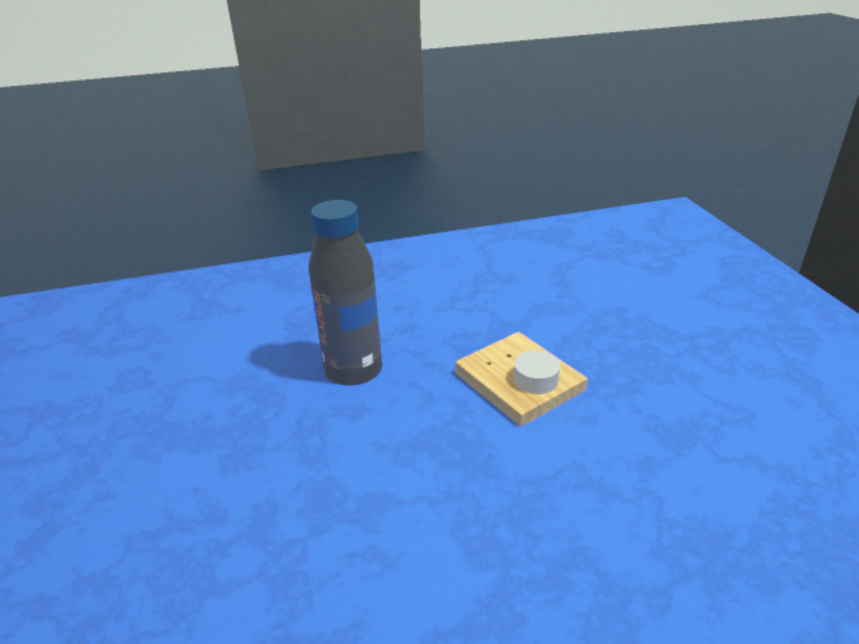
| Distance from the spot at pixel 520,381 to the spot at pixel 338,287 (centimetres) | 14 |
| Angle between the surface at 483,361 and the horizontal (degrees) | 1 |
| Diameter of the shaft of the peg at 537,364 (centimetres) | 3 |
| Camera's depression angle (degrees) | 34 |
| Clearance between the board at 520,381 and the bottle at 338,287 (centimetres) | 6 |
